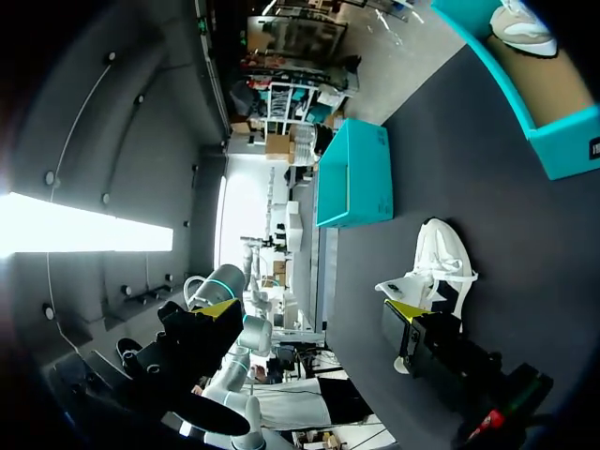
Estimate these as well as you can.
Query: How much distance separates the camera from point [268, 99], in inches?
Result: 114.1 in
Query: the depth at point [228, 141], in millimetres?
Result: 4562 mm
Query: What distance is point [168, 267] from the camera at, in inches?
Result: 129.4 in
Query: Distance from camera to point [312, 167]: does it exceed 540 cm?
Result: no
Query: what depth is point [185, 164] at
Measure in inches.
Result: 143.4 in
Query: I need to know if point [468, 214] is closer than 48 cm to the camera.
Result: yes
